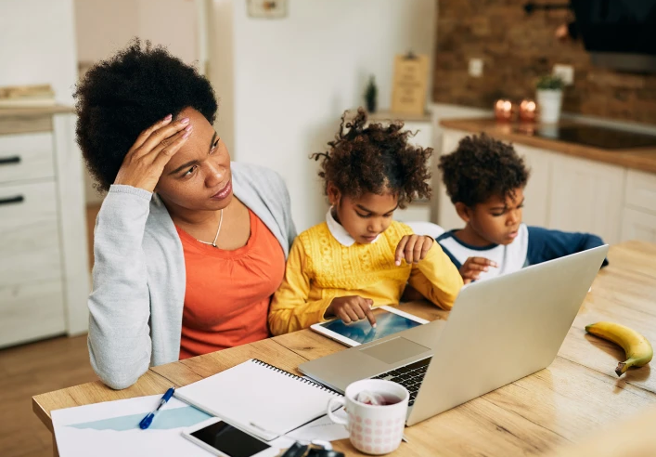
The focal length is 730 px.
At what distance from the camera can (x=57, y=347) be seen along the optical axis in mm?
3262

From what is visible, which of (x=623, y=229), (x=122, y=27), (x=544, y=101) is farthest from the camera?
(x=122, y=27)

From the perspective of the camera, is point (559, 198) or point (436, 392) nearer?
point (436, 392)

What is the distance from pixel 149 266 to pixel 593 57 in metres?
3.13

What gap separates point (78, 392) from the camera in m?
1.23

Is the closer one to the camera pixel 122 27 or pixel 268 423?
pixel 268 423

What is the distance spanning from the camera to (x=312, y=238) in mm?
1694

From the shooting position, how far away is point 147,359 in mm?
1316

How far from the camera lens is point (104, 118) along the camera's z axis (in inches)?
56.1

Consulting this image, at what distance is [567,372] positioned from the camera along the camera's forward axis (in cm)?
132

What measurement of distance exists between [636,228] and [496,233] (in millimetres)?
1513

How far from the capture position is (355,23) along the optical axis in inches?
182

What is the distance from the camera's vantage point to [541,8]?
4.10 meters

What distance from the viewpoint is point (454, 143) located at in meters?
4.03

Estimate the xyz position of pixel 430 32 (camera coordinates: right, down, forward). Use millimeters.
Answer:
(689, -1314, 4928)

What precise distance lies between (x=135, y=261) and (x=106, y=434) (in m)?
0.35

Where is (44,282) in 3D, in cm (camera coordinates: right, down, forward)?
(-127, 24, 325)

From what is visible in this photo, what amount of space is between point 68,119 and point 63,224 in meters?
0.47

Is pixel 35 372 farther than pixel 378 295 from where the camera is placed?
Yes

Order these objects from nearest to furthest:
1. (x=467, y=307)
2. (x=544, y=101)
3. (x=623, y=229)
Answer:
(x=467, y=307), (x=623, y=229), (x=544, y=101)

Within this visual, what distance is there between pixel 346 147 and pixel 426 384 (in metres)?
0.74

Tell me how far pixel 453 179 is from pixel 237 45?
8.56 feet

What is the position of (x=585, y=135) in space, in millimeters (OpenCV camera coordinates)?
(1262, -456, 3613)
